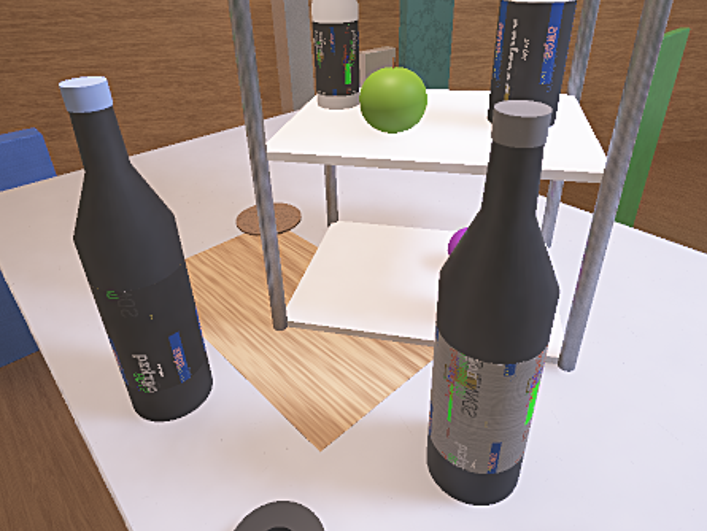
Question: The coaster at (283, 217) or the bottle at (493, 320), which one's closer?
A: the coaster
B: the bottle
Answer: B: the bottle

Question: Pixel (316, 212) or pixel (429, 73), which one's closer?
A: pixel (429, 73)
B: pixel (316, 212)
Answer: B: pixel (316, 212)

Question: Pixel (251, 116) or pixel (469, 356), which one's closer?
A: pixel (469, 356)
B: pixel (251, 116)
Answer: A: pixel (469, 356)

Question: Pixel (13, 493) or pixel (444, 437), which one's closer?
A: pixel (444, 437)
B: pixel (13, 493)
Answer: A: pixel (444, 437)

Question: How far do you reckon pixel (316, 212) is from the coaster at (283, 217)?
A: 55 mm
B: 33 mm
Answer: A: 55 mm

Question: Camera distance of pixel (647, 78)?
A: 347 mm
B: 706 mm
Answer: A: 347 mm

